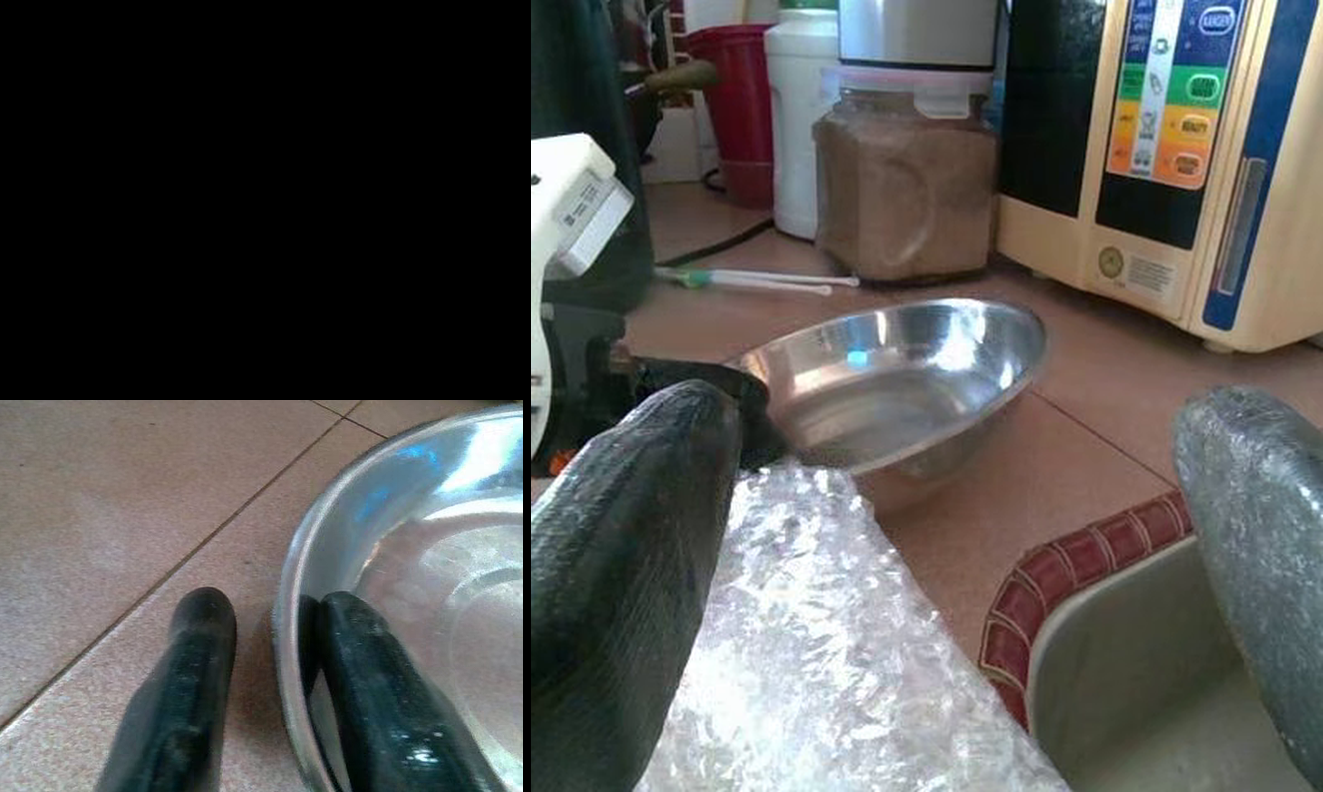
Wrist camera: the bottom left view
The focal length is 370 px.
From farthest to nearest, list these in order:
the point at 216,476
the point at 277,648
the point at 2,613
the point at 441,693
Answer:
the point at 216,476 → the point at 2,613 → the point at 277,648 → the point at 441,693

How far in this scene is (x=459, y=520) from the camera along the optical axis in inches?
5.86

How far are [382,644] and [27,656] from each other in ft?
0.314

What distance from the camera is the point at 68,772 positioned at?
0.288 ft

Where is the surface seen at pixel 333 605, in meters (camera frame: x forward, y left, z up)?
(0.087, -0.017, -0.002)

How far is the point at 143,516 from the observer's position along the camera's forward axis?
0.453 ft

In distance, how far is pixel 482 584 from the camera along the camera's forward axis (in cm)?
13.6

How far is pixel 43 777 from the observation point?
0.283 ft

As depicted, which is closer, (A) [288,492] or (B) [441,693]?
(B) [441,693]

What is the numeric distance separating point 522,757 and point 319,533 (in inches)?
3.32

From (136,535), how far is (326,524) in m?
0.069

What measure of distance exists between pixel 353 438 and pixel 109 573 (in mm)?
149

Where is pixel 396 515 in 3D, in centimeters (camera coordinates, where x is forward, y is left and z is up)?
(14.2, -5.2, 3.1)

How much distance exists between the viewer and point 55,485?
5.47 inches

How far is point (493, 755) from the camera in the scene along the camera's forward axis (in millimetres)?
100

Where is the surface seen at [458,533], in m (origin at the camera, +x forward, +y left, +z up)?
(0.146, -0.079, 0.025)

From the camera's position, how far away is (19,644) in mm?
103

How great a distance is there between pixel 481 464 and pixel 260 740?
134 mm

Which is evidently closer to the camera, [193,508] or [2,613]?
[2,613]

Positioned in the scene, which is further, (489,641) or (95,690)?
(489,641)

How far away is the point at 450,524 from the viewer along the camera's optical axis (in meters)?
0.148

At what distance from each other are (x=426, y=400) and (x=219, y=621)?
0.240m

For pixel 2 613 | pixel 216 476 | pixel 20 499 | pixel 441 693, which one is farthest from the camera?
pixel 216 476
